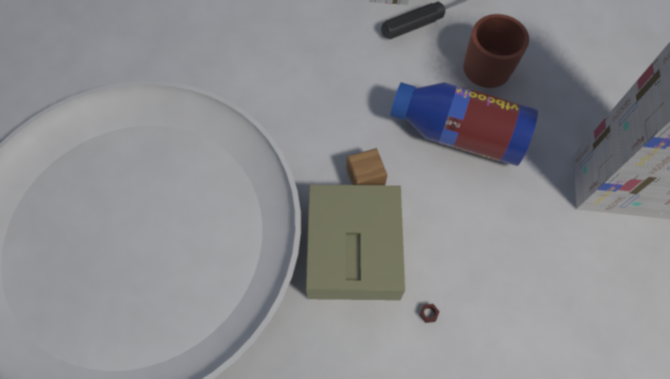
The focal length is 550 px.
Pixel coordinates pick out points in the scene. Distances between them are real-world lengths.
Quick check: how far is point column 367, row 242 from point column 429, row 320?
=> 7.5 centimeters
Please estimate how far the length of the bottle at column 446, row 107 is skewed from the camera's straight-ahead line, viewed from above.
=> 71°
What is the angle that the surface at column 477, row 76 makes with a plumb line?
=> 4°
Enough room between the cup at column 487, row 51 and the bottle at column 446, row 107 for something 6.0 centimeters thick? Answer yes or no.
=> no
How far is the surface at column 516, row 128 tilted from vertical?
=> 67°
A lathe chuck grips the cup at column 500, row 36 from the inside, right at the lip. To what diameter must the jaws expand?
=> 4.2 centimeters
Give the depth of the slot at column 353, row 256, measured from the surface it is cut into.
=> 0.5 centimeters
